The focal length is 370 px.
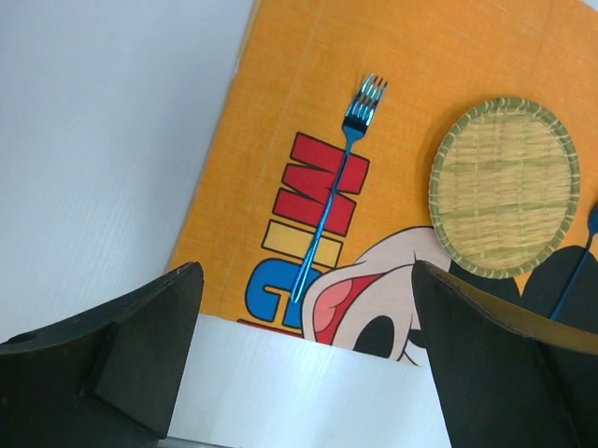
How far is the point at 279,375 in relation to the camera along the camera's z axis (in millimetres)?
344

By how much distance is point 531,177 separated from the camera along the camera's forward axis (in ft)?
1.239

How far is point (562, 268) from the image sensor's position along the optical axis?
0.411m

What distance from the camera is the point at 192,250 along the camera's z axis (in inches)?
12.14

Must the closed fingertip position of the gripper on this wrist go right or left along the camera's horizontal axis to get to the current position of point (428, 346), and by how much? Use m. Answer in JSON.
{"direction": "right", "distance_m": 0.044}

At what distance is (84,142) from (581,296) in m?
0.537

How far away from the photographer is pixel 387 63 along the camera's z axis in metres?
0.331

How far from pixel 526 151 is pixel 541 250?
10.5 centimetres

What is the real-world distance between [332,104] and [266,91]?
5.9 cm

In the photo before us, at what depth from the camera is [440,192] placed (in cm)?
34.6

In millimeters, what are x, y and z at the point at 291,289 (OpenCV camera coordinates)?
(-12, 60, 336)

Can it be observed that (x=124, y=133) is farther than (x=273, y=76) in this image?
No

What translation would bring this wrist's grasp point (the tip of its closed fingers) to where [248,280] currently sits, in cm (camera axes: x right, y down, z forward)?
(-5.0, 3.0, 17.5)

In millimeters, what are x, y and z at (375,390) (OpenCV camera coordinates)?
(73, 170, 371)

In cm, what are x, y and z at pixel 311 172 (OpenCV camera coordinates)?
(0.7, -4.7, 32.6)

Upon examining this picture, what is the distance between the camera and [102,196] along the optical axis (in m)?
0.288

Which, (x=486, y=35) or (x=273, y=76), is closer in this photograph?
(x=273, y=76)

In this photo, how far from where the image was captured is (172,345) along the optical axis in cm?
11.8

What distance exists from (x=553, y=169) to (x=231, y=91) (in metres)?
0.334

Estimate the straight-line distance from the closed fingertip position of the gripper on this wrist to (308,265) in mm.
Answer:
189

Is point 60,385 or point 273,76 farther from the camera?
point 273,76

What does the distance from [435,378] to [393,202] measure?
0.242 meters

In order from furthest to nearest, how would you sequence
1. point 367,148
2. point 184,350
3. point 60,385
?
point 367,148 > point 184,350 > point 60,385

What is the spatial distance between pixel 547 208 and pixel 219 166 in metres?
0.338

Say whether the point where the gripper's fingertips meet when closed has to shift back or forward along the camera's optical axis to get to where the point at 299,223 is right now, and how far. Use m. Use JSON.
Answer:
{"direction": "forward", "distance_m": 0.180}

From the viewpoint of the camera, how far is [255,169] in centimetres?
31.4

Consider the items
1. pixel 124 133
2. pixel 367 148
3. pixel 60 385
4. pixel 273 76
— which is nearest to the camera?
pixel 60 385
